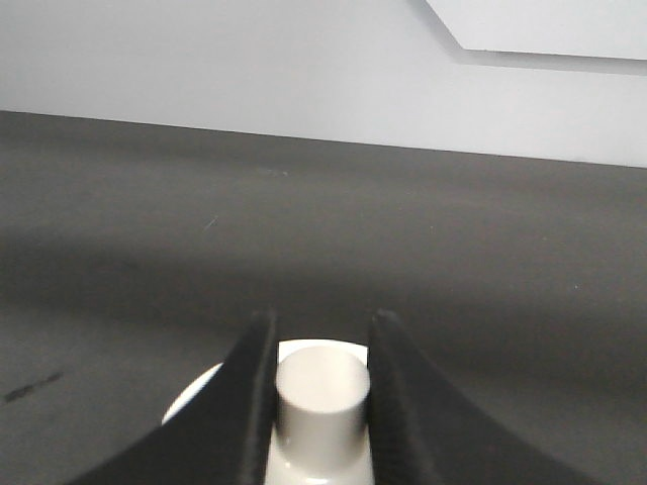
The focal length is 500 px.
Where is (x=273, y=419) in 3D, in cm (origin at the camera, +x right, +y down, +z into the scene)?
(-1.1, 4.0, 10.3)

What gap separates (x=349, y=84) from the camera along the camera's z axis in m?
0.66

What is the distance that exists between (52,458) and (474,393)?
19.7cm

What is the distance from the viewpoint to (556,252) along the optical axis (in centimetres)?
41.3

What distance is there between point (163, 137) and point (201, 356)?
1.564ft

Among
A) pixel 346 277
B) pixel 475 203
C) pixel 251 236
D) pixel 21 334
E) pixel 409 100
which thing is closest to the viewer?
pixel 21 334

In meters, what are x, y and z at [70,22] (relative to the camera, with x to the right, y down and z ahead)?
(-0.354, -0.285, 0.685)

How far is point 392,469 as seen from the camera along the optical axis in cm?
8.7

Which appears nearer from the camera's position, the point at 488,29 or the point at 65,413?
the point at 65,413

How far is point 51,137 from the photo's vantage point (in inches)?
25.82

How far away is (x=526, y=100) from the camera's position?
2.066ft

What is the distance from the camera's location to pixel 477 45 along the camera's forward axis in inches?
23.42

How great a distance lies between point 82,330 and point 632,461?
28.7 centimetres

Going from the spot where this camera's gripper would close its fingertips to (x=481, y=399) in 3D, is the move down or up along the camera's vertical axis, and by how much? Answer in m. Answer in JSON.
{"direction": "down", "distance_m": 0.056}

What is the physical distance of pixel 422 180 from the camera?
1.839 ft

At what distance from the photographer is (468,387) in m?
0.26

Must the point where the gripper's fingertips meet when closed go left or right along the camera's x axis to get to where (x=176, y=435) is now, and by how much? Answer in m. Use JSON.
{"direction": "left", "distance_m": 0.021}

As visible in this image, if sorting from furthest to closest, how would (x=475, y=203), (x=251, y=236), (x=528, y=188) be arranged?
(x=528, y=188), (x=475, y=203), (x=251, y=236)

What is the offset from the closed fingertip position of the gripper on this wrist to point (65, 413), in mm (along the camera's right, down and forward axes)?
(-122, 56, 111)

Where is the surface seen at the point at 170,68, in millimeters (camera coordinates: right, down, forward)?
(-218, -223, 690)

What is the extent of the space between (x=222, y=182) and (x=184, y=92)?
24.3cm

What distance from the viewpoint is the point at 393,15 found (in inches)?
23.99

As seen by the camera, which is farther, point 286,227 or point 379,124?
point 379,124

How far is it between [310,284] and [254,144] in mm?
363

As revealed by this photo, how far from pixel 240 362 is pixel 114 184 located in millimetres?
472

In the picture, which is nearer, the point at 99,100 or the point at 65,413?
the point at 65,413

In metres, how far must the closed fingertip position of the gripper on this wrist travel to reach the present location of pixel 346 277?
0.24
